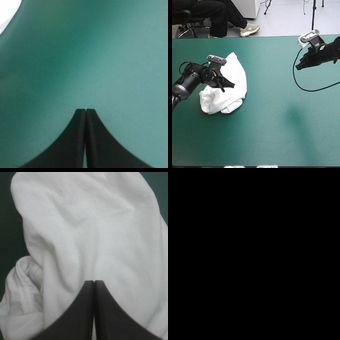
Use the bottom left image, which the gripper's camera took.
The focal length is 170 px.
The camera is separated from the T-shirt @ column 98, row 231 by 7.7in.
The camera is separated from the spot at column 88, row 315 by 3.1in.
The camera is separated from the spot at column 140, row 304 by 6.8in.
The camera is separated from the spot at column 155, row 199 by 7.9in.
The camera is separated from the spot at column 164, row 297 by 7.1in.
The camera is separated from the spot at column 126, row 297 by 6.9in.
